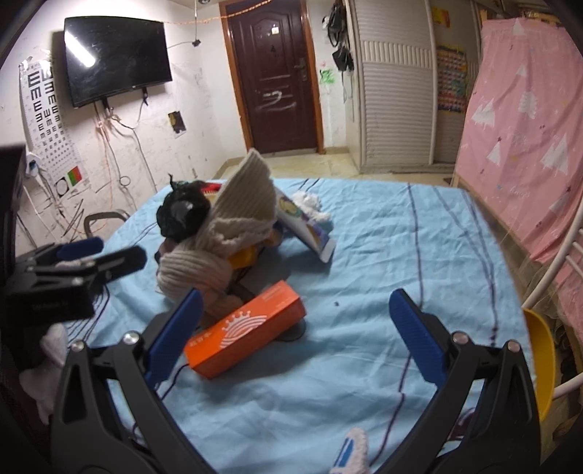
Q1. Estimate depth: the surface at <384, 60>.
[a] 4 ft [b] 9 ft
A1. [a] 4 ft

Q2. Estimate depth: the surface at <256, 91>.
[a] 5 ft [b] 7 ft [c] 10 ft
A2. [b] 7 ft

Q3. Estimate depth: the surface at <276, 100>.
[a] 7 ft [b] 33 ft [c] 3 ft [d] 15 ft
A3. [a] 7 ft

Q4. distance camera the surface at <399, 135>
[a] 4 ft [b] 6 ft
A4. [b] 6 ft

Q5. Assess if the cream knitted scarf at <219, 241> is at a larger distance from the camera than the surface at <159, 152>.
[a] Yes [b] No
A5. [b] No

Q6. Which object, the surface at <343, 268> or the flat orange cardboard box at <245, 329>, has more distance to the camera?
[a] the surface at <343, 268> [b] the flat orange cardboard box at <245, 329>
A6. [a] the surface at <343, 268>

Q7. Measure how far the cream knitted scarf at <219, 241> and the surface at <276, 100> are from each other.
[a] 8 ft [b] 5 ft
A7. [a] 8 ft

